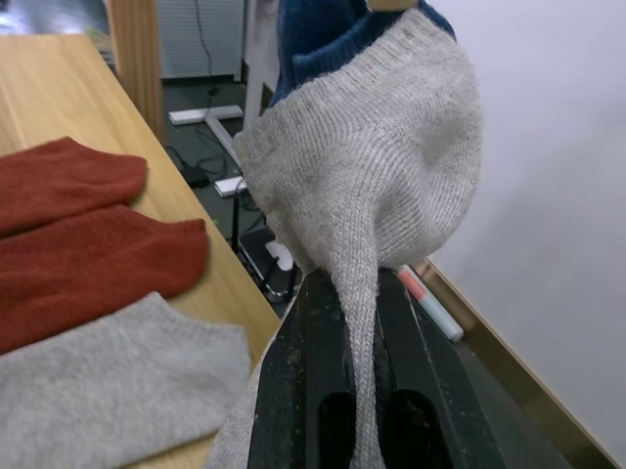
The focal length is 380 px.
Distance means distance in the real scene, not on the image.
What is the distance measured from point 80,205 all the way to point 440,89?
278mm

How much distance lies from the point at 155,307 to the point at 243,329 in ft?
0.191

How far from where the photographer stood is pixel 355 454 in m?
0.061

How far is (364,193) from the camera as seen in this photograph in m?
0.080

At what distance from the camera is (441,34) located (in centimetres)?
11.0

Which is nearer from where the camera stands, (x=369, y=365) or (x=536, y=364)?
(x=369, y=365)

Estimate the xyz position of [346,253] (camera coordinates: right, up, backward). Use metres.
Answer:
(0.007, -0.004, -0.073)

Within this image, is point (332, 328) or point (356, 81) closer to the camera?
point (332, 328)

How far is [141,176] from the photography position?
1.041ft

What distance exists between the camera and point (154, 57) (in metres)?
0.454

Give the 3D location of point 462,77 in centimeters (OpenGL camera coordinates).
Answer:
(4.3, 4.5, -10.8)

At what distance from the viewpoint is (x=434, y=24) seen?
0.112 meters

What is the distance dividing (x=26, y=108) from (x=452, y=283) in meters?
1.023

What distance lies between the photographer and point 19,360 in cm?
20.1

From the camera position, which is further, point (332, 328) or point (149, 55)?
point (149, 55)

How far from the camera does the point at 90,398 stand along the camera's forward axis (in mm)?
196

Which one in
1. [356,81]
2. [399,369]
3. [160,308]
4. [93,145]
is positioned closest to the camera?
[399,369]

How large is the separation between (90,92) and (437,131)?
0.427m

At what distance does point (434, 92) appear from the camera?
0.102 metres

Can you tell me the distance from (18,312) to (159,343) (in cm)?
8.3

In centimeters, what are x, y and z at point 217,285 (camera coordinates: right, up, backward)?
(-6.6, -3.7, -26.8)

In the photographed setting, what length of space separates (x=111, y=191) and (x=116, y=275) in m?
0.079

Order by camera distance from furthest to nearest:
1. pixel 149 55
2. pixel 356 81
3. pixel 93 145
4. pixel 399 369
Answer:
pixel 149 55
pixel 93 145
pixel 356 81
pixel 399 369
